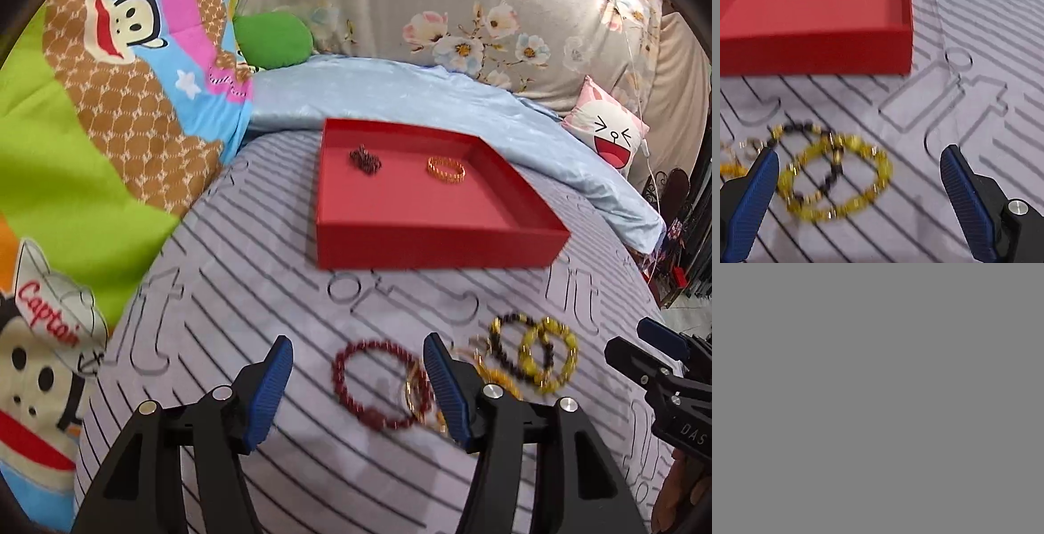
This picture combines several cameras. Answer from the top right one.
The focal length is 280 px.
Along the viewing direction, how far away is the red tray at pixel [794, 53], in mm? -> Roughly 213 mm
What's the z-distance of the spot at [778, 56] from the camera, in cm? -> Roughly 21.7 cm
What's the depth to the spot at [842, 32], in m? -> Roughly 0.194 m
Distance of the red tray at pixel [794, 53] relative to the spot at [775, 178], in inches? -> Roughly 5.2 in
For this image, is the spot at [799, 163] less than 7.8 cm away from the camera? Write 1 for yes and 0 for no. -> 0
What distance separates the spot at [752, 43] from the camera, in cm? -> Roughly 20.4 cm
